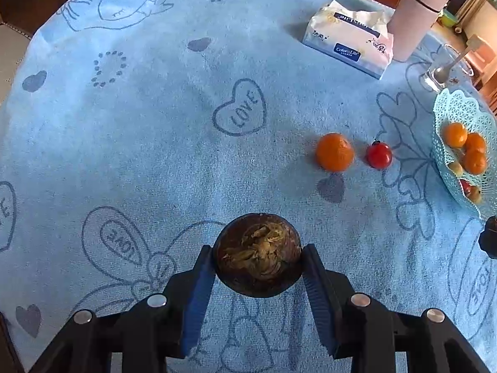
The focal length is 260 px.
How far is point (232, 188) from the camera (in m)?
0.239
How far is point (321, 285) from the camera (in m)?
0.087
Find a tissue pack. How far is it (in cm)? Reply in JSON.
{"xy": [355, 38], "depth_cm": 29.6}
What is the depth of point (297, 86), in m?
0.299
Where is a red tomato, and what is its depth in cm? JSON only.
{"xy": [378, 155], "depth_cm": 25.8}
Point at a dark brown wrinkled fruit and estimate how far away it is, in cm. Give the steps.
Location: (257, 250)
Edges: (214, 256), (300, 254)
Size in pixels = √((300 - 214)² + (256 - 254)²) = 86 px
True size ≈ 3.8 cm
Distance = focal length × true size / size in pixels = 260 × 3.8 / 86 = 11.5 cm
